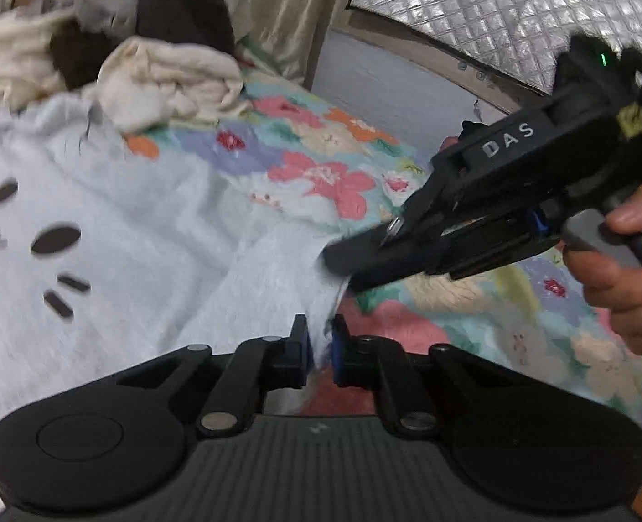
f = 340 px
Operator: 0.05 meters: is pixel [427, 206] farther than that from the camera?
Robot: yes
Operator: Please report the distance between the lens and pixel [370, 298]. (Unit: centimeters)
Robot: 29.9
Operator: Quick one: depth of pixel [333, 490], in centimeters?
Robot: 4.6
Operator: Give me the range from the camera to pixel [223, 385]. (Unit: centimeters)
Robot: 7.5
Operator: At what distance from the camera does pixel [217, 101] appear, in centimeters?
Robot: 52.5
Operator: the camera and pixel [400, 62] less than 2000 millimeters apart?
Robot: yes
